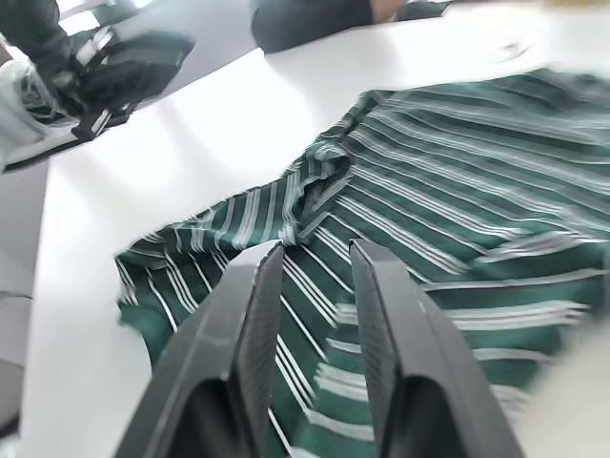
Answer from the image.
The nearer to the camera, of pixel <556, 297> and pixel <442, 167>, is pixel <556, 297>.
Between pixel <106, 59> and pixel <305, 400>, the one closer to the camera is pixel <305, 400>.
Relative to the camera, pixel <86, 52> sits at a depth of 22.8 centimetres.
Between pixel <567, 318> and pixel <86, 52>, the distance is 36.6 centimetres.
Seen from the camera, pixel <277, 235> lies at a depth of 25.4 centimetres.
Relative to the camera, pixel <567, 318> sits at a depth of 13.6 centimetres.
